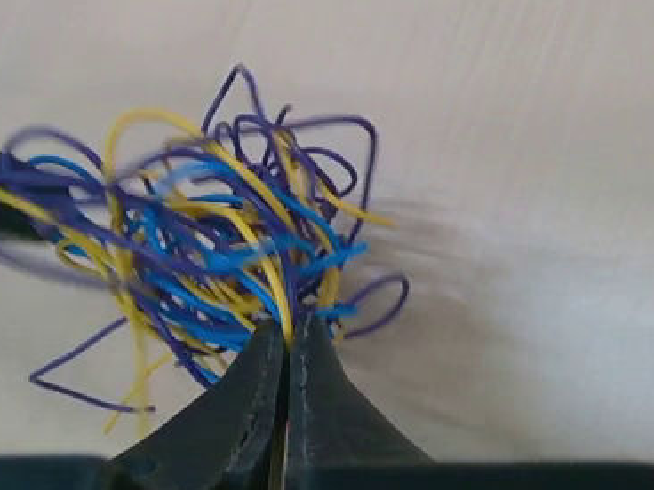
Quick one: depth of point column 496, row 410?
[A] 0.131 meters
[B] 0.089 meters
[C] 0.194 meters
C

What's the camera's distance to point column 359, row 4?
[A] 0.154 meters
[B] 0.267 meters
B

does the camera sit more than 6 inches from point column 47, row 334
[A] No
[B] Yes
B

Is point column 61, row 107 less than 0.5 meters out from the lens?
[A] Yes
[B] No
A

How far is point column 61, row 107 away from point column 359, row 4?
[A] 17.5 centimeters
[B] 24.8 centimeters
A

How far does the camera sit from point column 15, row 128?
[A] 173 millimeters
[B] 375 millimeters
B

